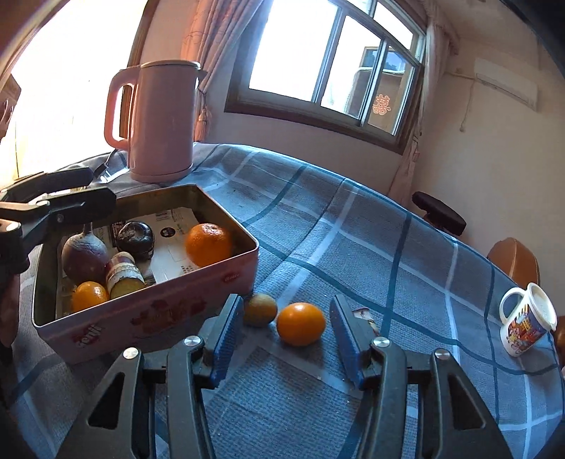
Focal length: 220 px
Q1. How far apart, point to point, are the spot at pixel (201, 136) and the spot at pixel (269, 363) in centimeters?
A1. Around 101 cm.

Q2. How far from the camera would you say the spot at pixel (274, 170) is in centimeters?
A2. Around 38 cm.

Q3. What's the distance between the spot at pixel (306, 317) and the spot at pixel (274, 170) in centimeters?
A3. Around 30 cm.

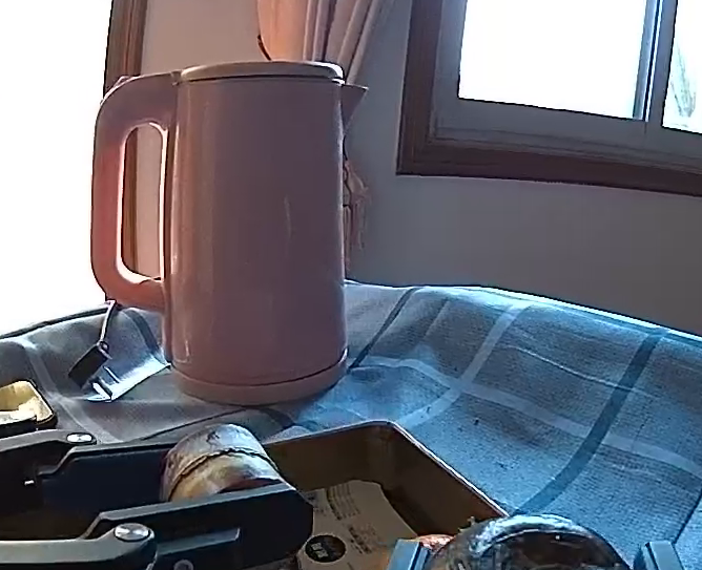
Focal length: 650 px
Q4. How far apart, point to point, are the spot at pixel (687, 245) and the spot at pixel (638, 518) in centimeters?
A4. Around 134 cm.

Q5. How far from the camera would you say the spot at pixel (502, 328) is in centimeters?
A5. Around 46 cm.

Q6. What's the distance between the spot at pixel (502, 328) and the spot at pixel (6, 206) in centimeters?
A6. Around 98 cm.

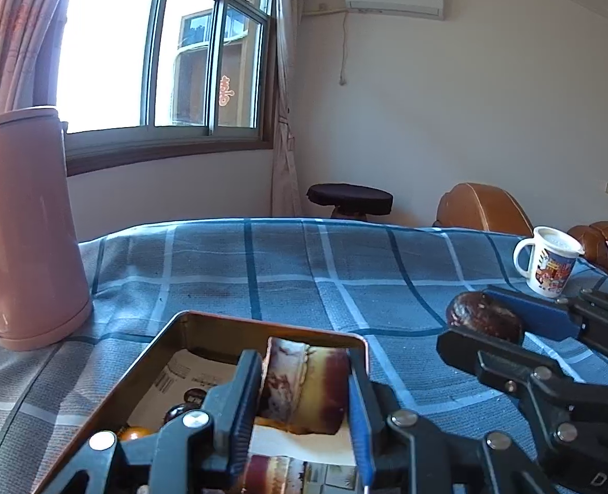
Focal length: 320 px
Q7. How far apart, point to point, are the spot at pixel (390, 45) and the spot at pixel (248, 366) in centimeters?
A7. Around 275 cm.

Q8. How far from the camera would you say the spot at pixel (390, 45) is in centimeters?
A8. Around 214 cm.

Q9. What's the distance between the spot at pixel (249, 304) and the spot at pixel (375, 369) in centimeters?
A9. Around 16 cm.

